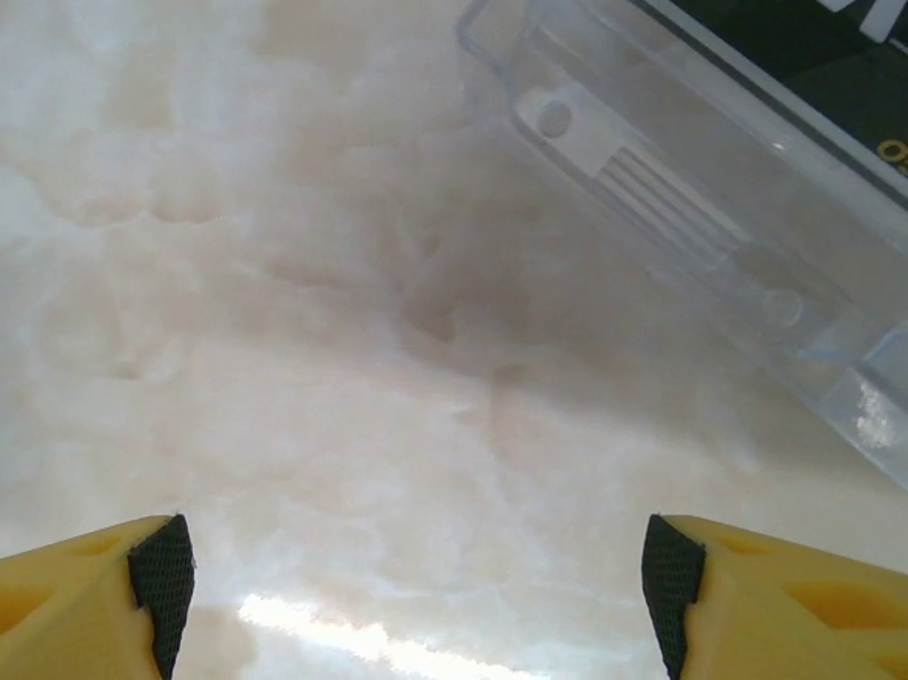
The lateral and vertical move bringing the gripper in line with the dark credit card at pixel 785,11 is 52 mm right and 74 mm up.
The remaining forward travel before the fingers are even with the dark credit card at pixel 785,11 is 27 mm.
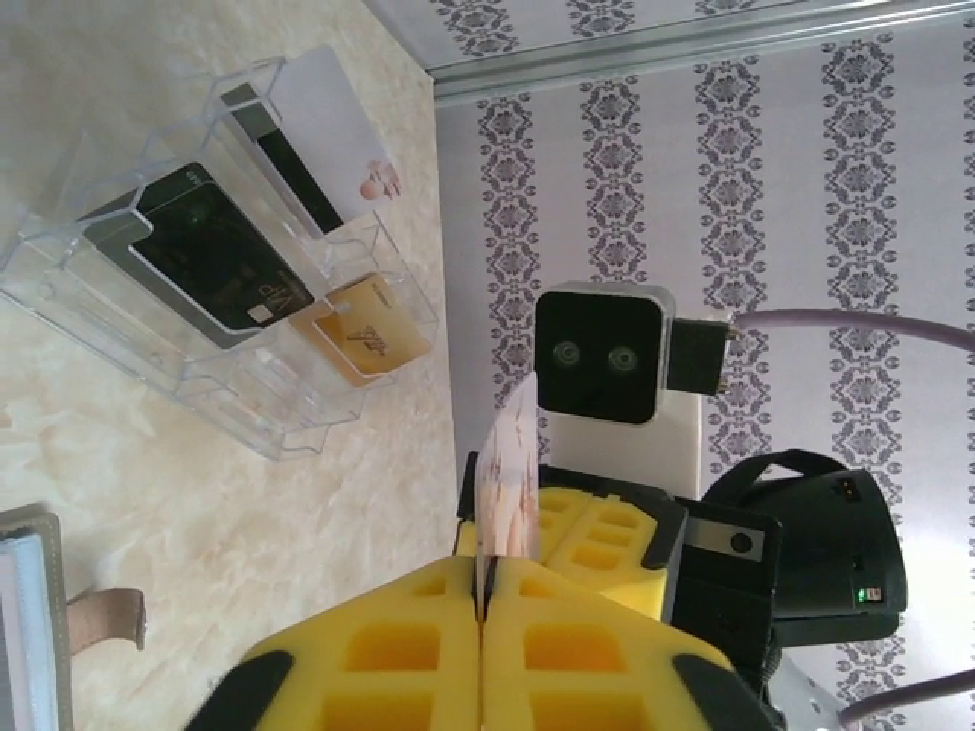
The lateral and vertical move bringing the gripper in line with the dark card at pixel 214,259 is 116 mm left and 2 mm up.
The remaining forward travel before the fingers are even with the dark card at pixel 214,259 is 183 mm.
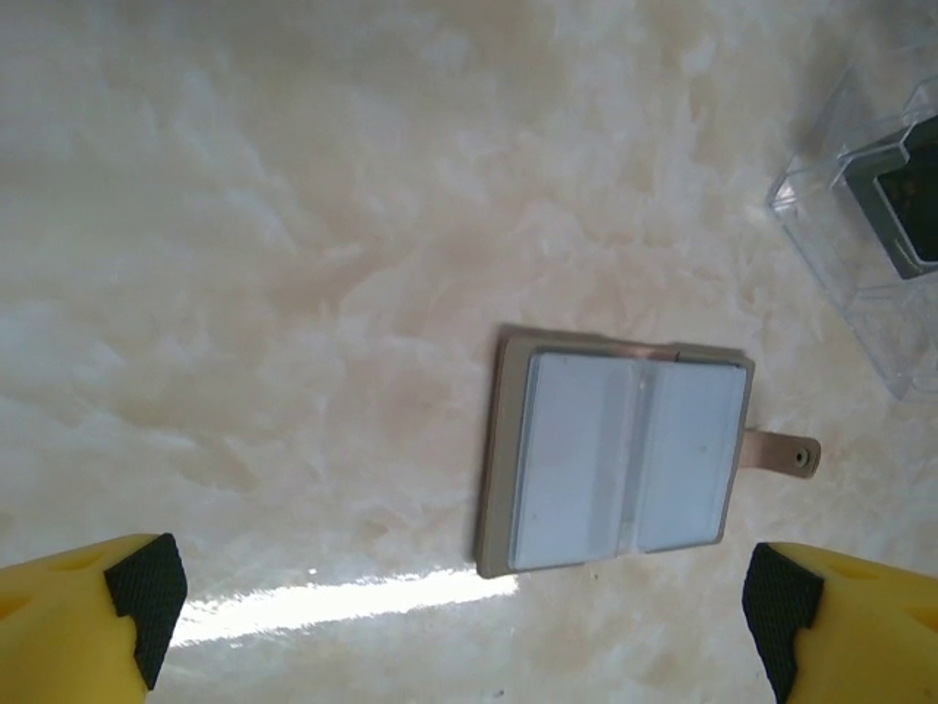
The lateral and vertical move bringing the gripper in line with the dark card at pixel 902,198 is 222 mm right and 17 mm up.
The remaining forward travel before the fingers are even with the dark card at pixel 902,198 is 228 mm.
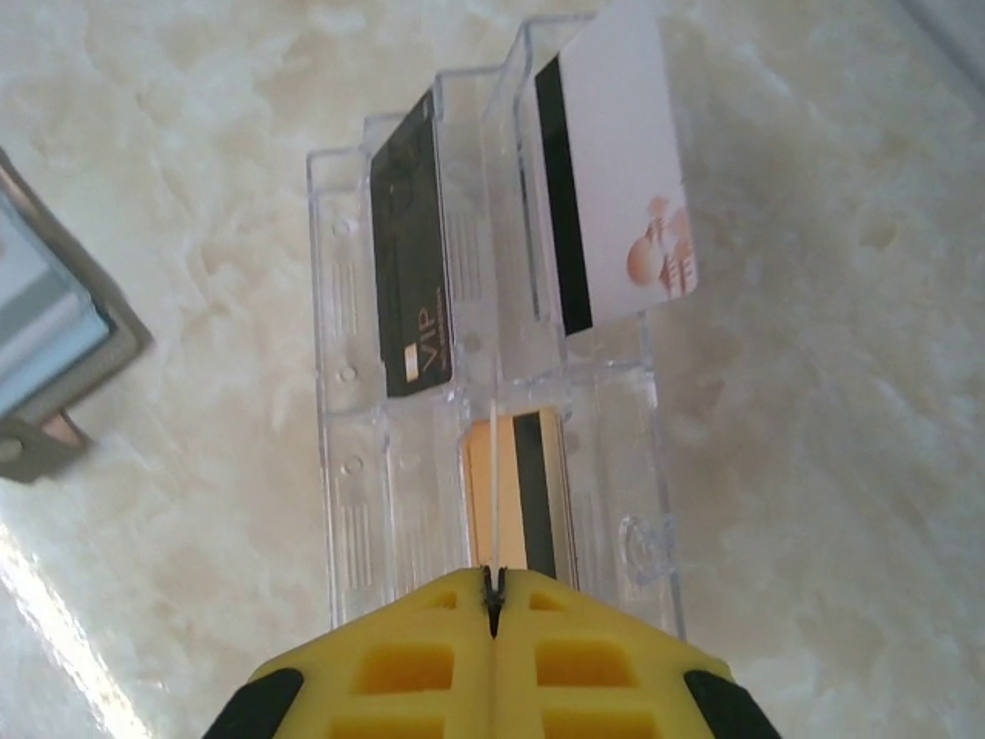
The lateral and vertical move bringing the gripper in line with the black plastic card at pixel 408,247 is 28 mm left and 24 mm up.
The remaining forward travel before the fingers are even with the black plastic card at pixel 408,247 is 127 mm.
